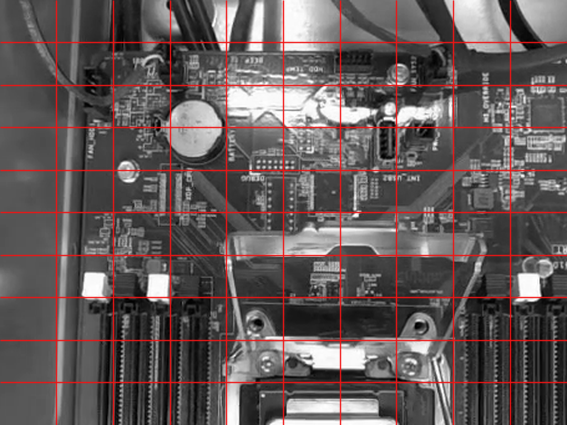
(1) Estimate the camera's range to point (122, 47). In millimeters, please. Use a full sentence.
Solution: Point (122, 47) is at a depth of 196 millimeters.
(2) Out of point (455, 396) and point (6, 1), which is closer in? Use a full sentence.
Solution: Looking at point (455, 396) and point (6, 1), the camera sits closer to point (6, 1).
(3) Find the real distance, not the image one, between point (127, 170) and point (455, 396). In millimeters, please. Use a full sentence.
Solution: In the real scene, point (127, 170) and point (455, 396) are separated by 137 millimeters, point to point.
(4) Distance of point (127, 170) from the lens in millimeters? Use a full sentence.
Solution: In camera coordinates, point (127, 170) has a depth of 176 millimeters.
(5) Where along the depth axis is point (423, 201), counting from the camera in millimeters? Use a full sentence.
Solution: The camera sees point (423, 201) at a depth of 171 millimeters.
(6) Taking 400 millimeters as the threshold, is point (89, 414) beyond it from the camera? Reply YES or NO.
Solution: NO
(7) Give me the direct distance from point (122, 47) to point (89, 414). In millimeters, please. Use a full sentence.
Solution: The Euclidean distance from point (122, 47) to point (89, 414) measures 136 millimeters.
